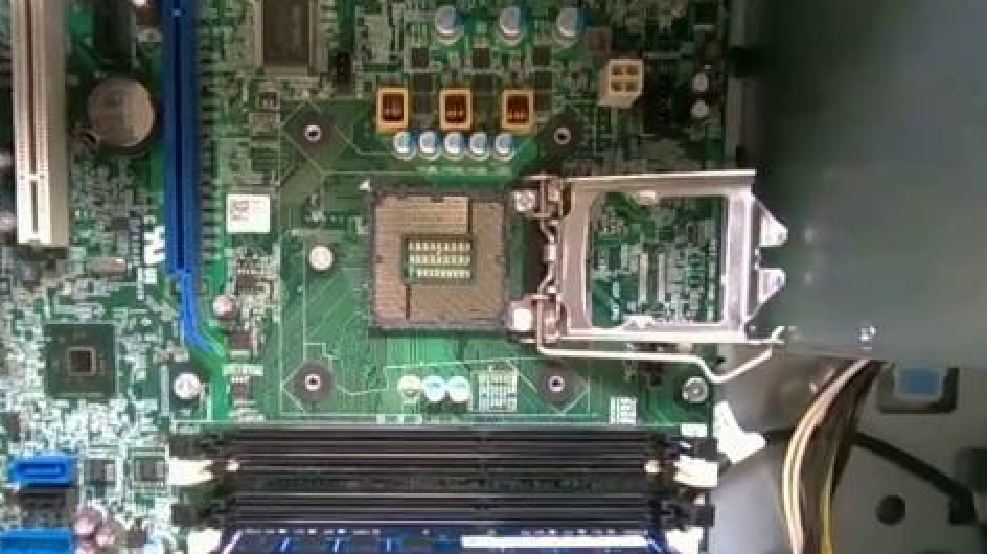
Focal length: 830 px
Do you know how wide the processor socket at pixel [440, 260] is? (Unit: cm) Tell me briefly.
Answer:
The width of the processor socket at pixel [440, 260] is 4.0 centimetres.
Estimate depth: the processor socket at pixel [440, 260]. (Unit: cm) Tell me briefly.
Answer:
The processor socket at pixel [440, 260] sits 25.0 centimetres from the camera.
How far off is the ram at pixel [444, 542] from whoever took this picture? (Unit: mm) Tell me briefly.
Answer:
The z-distance from the camera to the ram at pixel [444, 542] is 242 millimetres.
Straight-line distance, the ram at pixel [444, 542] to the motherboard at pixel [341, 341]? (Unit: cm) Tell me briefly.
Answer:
From the ram at pixel [444, 542] to the motherboard at pixel [341, 341] it is 6.8 centimetres.
